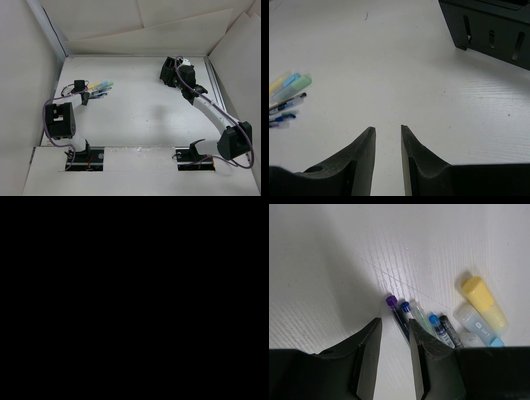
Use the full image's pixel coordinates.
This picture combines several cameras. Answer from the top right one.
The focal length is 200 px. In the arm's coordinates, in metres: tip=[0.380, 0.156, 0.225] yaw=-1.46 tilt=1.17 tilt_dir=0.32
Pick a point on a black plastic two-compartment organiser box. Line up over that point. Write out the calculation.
Black plastic two-compartment organiser box: pixel (501, 27)
Where the gripper would land: (445, 143)
Error right in the picture ≈ 0.091 m
Error up in the picture ≈ 0.111 m
Picture right, in the arm's axes = (cos(yaw), sin(yaw)) = (cos(-1.46), sin(-1.46)) = (0.111, -0.994)
Picture up, in the arm's axes = (-sin(yaw), cos(yaw)) = (0.994, 0.111)
Move = error right × picture right + error up × picture up = 0.091 × (0.111, -0.994) + 0.111 × (0.994, 0.111) = (0.120, -0.078) m
Target = tip + move = (0.380, 0.156) + (0.120, -0.078) = (0.500, 0.078) m
Length of the move = √(0.120² + (-0.078)²) = 0.143 m
Lined up already (within 0.02 m)? 0.143 ≥ 0.02, so no
